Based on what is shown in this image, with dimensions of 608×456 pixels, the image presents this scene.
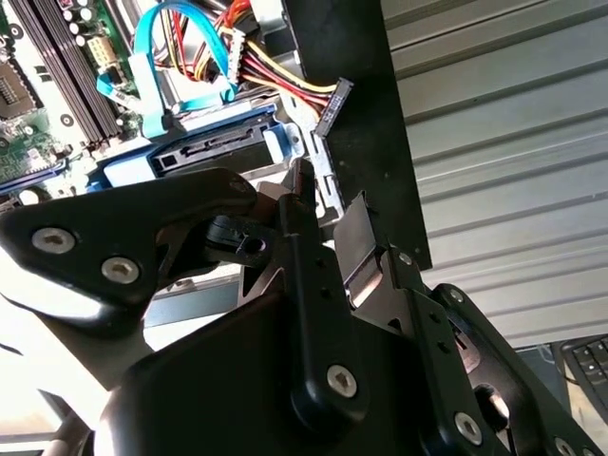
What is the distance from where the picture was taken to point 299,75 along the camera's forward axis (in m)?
0.160

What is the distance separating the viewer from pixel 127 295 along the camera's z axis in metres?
0.067

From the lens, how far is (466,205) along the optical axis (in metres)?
0.366

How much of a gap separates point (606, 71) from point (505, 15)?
97 millimetres

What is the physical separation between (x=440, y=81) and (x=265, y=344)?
0.308m

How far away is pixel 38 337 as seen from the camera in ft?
0.214

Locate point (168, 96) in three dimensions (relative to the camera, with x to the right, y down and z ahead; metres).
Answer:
(-0.119, -0.115, 0.332)

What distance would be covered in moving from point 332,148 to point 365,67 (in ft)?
0.119

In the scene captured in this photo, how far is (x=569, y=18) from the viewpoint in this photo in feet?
0.938

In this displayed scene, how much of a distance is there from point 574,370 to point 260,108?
625mm

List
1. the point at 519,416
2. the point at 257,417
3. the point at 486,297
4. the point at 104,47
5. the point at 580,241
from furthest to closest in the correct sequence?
1. the point at 486,297
2. the point at 580,241
3. the point at 104,47
4. the point at 519,416
5. the point at 257,417

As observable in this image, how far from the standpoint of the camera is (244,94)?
236 millimetres

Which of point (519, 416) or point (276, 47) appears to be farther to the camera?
point (276, 47)

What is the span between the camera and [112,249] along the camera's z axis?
0.072 m

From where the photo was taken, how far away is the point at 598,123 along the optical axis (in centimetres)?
32.0

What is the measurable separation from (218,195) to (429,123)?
27.9cm

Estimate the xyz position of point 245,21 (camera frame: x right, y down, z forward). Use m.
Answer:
(-0.023, -0.084, 0.152)

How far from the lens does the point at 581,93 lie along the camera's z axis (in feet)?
1.016

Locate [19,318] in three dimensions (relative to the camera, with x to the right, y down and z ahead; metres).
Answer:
(-0.050, 0.016, 0.065)

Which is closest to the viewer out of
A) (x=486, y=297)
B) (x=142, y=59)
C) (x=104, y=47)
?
(x=142, y=59)

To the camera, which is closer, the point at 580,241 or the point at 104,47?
the point at 104,47

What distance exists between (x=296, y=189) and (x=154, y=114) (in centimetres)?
6.4

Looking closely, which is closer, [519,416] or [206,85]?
[519,416]
